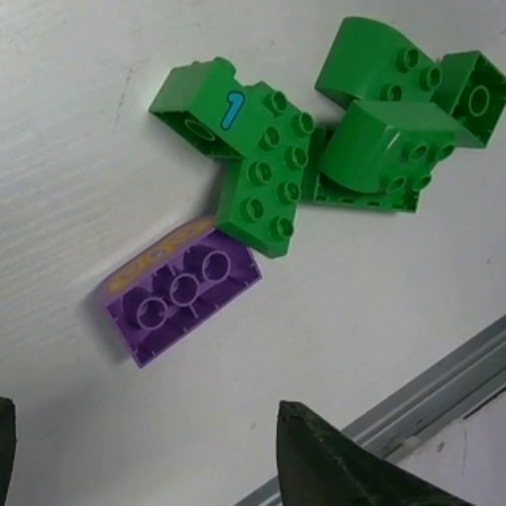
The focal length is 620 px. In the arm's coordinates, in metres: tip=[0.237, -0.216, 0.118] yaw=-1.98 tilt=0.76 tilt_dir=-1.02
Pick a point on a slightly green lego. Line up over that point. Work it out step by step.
Slightly green lego: pixel (473, 92)
Where the gripper would land: (24, 319)
Error right in the picture ≈ 0.201 m
Error up in the picture ≈ 0.088 m
Picture right, in the arm's axes = (cos(yaw), sin(yaw)) = (cos(-1.98), sin(-1.98)) = (-0.398, -0.917)
Picture up, in the arm's axes = (-sin(yaw), cos(yaw)) = (0.917, -0.398)
Move = error right × picture right + error up × picture up = 0.201 × (-0.398, -0.917) + 0.088 × (0.917, -0.398) = (0.001, -0.219) m
New position = tip + move = (0.237, -0.216) + (0.001, -0.219) = (0.238, -0.435) m
Length of the move = √(0.001² + (-0.219)²) = 0.219 m
Lined up already (within 0.02 m)? 0.219 ≥ 0.02, so no
